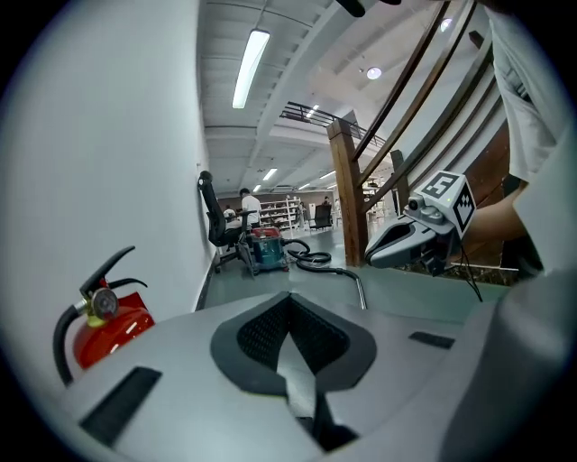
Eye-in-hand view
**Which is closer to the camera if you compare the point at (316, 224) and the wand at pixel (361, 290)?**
The wand at pixel (361, 290)

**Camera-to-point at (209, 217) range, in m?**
1.43 meters

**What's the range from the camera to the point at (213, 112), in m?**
1.85 meters

